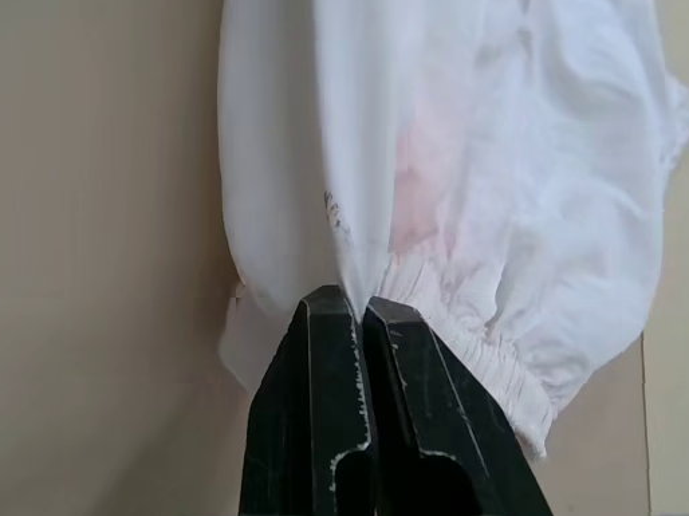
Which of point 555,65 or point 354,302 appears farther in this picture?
point 555,65

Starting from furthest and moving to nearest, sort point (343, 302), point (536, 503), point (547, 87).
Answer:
point (547, 87), point (343, 302), point (536, 503)

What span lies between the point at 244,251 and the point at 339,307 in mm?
35

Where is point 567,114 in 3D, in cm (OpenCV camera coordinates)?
(10.0, -6.4, 24.3)

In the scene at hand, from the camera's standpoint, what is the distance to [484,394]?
6.6 cm

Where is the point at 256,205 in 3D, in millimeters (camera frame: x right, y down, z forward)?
(-18, -10, 105)

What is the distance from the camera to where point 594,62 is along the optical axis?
262mm

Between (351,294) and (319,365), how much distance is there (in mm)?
21

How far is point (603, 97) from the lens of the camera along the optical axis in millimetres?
261

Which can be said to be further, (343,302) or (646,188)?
(646,188)

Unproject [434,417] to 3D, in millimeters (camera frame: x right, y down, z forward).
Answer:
(11, 19, 61)

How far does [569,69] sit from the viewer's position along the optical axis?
0.817 ft

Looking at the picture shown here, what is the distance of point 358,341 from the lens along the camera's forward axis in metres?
0.07

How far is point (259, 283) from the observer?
0.10 metres

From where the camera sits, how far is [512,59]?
0.736ft

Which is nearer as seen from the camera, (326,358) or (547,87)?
(326,358)

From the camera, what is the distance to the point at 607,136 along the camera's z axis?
25.5cm

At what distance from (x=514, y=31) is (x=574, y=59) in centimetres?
4.2

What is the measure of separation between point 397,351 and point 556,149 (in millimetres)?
189

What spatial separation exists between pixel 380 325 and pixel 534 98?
0.611ft

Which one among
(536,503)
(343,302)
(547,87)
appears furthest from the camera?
(547,87)

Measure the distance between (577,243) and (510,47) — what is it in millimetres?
87

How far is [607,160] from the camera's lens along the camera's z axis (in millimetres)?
246
